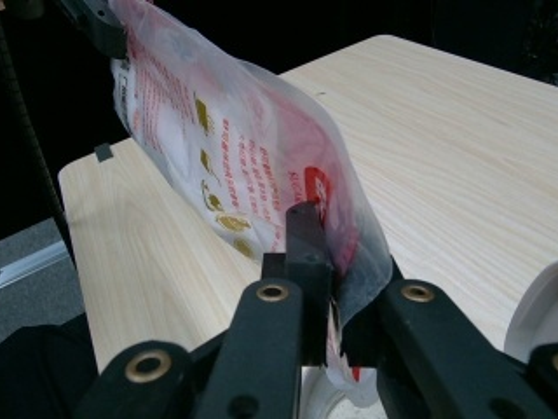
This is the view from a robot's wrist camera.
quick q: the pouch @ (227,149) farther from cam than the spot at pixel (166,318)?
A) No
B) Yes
A
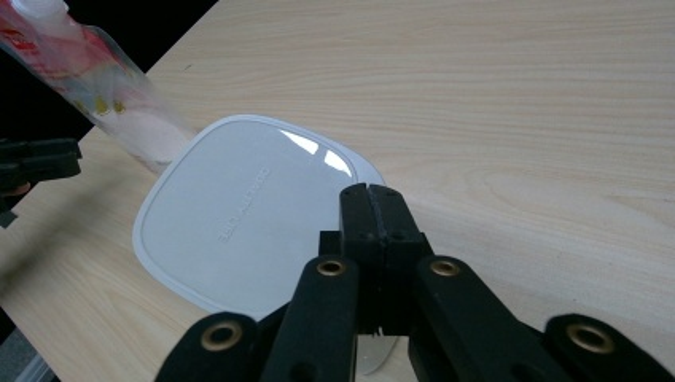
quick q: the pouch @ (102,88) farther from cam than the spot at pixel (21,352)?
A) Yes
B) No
B
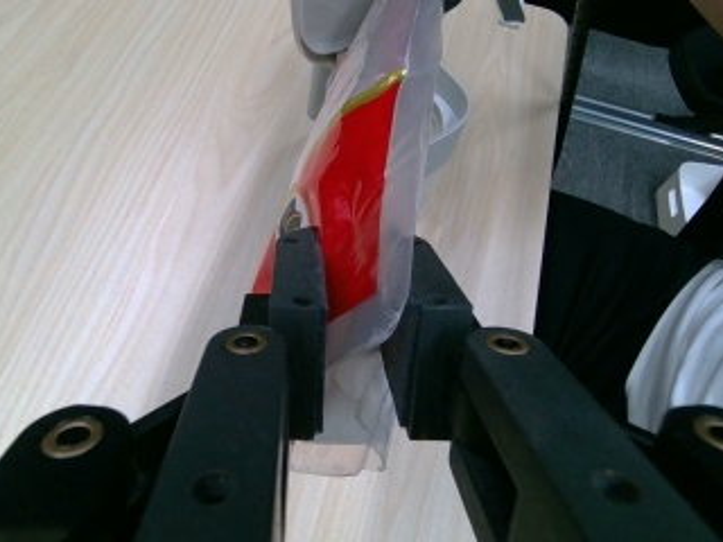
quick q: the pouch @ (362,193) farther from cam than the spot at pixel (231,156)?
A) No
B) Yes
A
